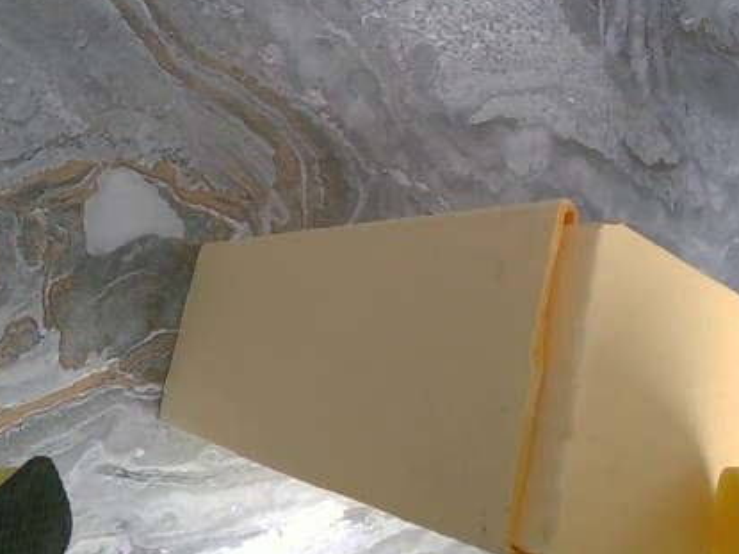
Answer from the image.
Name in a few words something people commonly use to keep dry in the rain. An umbrella.
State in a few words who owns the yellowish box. Can't tell from the photo.
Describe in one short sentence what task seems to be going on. A gripper seems to be handling or approaching a yellowish box on a marbled surface.
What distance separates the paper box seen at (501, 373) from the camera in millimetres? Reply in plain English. Looks like 81 millimeters.
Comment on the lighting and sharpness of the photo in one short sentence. The photo is a bit soft and grainy, with a bright glare on the surface near the bottom.
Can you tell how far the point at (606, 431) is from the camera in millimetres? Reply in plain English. 79 millimeters.
